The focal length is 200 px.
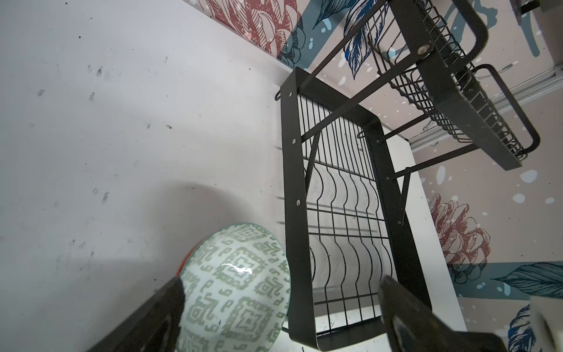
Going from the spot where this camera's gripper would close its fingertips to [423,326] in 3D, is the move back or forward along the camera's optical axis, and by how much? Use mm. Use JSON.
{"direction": "back", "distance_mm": 28}

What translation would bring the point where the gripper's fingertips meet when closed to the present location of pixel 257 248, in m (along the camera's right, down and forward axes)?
(-0.026, 0.032, 0.135)

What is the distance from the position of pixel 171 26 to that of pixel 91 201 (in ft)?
0.949

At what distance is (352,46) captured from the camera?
0.500m

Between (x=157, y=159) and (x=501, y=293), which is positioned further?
(x=501, y=293)

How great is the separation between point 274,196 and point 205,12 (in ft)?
1.306

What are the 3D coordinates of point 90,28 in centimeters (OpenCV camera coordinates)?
(-25.1, -17.7, 26.0)

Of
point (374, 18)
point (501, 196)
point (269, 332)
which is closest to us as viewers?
point (269, 332)

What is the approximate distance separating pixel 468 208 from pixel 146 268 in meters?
0.859

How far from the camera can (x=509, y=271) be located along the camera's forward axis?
1.746 ft

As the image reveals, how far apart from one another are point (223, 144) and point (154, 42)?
0.180 metres

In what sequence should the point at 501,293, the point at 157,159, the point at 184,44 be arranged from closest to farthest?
the point at 157,159
the point at 184,44
the point at 501,293

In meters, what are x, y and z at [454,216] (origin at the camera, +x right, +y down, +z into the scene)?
(0.582, 0.140, 0.660)

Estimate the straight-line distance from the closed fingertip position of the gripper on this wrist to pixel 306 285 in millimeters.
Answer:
160

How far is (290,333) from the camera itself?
23.6 cm

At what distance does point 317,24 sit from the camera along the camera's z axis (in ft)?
1.490

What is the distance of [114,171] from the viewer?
0.222m

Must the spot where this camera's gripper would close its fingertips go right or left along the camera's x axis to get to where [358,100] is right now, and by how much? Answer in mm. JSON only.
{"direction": "right", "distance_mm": 91}

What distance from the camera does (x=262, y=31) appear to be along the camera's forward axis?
18.11 inches

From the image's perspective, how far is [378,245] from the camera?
0.409 meters

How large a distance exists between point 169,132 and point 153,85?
0.072 m

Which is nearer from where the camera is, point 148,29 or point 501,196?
point 148,29

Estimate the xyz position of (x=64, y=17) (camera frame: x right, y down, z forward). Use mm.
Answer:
(-272, -181, 247)

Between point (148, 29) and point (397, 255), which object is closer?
point (148, 29)

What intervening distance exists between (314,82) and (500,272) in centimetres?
70.5

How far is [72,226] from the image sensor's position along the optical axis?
189 mm

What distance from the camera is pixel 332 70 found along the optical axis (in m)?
0.552
